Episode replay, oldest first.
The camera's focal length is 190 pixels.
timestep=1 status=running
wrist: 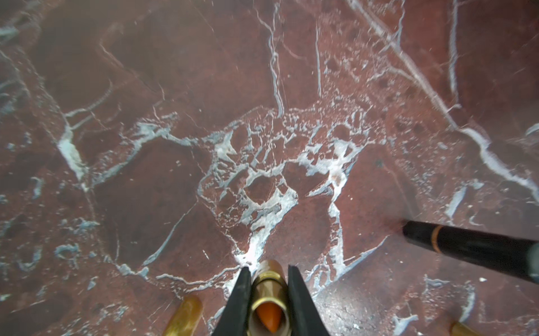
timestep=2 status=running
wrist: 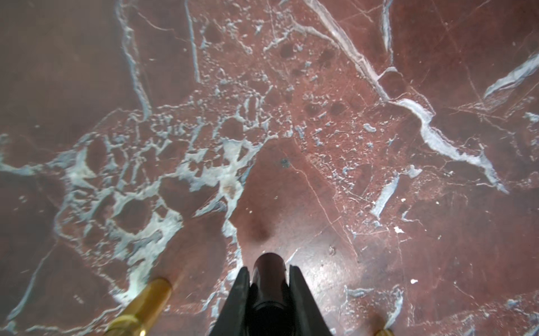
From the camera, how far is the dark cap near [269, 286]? 7.9 centimetres
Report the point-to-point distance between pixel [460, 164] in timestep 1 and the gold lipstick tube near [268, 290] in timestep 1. 21.8 centimetres
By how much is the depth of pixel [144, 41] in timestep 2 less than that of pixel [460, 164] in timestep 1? 5.3 centimetres
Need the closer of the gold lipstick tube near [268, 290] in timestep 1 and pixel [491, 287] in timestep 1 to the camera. The gold lipstick tube near [268, 290] in timestep 1
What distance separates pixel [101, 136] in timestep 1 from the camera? 15.5 centimetres
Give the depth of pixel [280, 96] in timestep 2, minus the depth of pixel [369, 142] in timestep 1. -4.0 centimetres
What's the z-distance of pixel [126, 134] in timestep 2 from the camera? 12.9 centimetres
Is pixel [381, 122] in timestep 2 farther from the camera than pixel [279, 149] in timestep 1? Nope
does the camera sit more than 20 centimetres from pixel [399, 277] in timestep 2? Nope
